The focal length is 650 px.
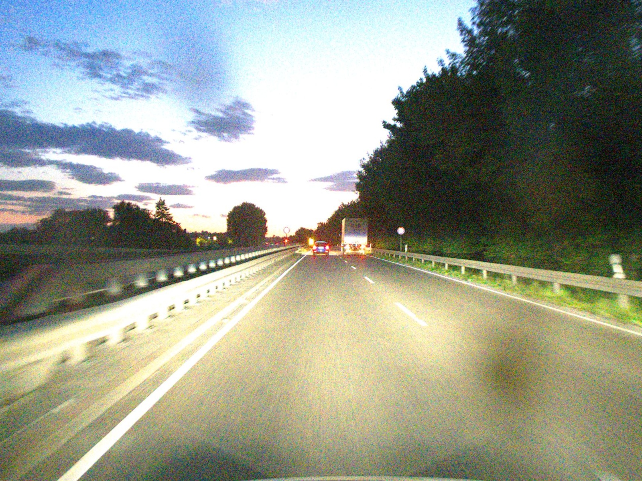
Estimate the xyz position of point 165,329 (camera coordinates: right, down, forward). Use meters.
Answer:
(-2.48, 1.36, 10.42)

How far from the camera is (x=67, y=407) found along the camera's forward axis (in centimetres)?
545

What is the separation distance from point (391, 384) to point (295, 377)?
112cm

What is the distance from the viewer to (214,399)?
651 cm

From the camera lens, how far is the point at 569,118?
1844 cm

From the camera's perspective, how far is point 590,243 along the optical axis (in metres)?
20.6

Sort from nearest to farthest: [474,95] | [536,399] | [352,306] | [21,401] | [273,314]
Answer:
[21,401]
[536,399]
[273,314]
[352,306]
[474,95]

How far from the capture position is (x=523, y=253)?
100 feet

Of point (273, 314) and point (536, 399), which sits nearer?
point (536, 399)

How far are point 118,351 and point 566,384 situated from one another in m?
5.44

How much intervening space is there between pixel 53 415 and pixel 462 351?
18.9 ft

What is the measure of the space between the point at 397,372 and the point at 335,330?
3.62 metres

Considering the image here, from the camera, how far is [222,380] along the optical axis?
23.7 ft

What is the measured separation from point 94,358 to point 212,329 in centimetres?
369

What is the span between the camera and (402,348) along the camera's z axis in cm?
939

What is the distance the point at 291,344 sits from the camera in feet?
32.1

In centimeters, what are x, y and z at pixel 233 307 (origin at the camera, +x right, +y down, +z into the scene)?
(-192, 140, 1426)

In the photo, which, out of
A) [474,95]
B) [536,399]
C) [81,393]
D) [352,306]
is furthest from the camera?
[474,95]

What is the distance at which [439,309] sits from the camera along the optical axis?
49.4ft

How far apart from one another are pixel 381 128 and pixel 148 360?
141 ft

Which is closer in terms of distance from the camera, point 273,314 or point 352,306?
point 273,314

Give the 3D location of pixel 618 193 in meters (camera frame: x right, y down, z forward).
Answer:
(8.41, -1.27, 18.07)

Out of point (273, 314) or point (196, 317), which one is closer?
point (196, 317)
